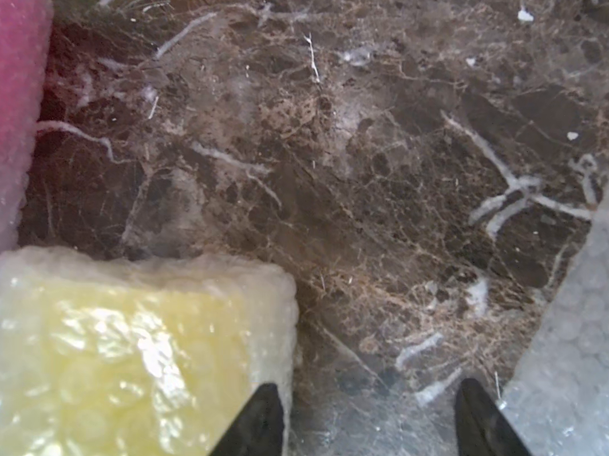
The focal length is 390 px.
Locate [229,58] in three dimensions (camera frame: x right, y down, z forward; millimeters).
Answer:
(-39, -86, 208)

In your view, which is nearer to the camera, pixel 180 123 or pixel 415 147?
pixel 415 147

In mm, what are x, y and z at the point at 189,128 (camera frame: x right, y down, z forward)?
(-60, -51, 215)

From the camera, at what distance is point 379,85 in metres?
0.179

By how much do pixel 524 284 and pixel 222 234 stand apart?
144 millimetres

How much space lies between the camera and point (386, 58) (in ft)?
0.584

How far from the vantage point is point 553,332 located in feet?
0.493

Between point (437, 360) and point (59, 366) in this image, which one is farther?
point (437, 360)

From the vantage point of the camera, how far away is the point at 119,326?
0.117 m

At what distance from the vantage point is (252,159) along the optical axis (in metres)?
0.201

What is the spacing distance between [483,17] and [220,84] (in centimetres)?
13.8

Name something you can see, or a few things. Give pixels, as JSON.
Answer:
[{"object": "wrapped yellow glass", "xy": [106, 376]}]

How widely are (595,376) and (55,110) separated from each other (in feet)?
0.998

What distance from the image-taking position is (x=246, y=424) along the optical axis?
8.6 cm

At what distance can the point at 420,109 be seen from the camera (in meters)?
0.172

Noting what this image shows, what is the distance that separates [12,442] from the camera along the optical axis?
0.382ft

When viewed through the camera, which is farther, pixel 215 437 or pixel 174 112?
pixel 174 112

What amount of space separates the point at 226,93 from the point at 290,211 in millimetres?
70
